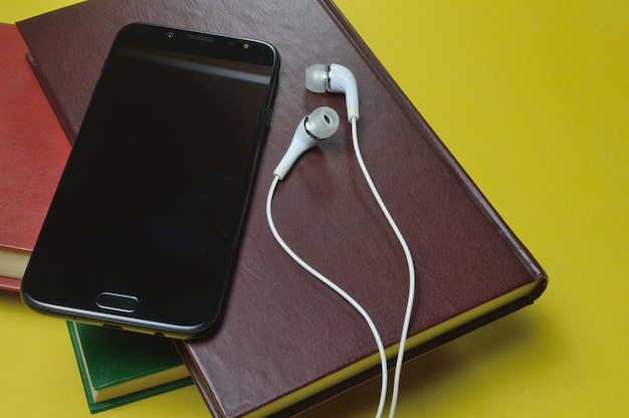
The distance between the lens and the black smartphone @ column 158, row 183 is 46.9 centimetres.
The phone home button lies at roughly 43.3 centimetres from the camera.
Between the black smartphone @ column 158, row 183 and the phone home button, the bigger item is the black smartphone.
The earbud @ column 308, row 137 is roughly 1.2 centimetres across.
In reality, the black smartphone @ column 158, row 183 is 8.2 centimetres wide.
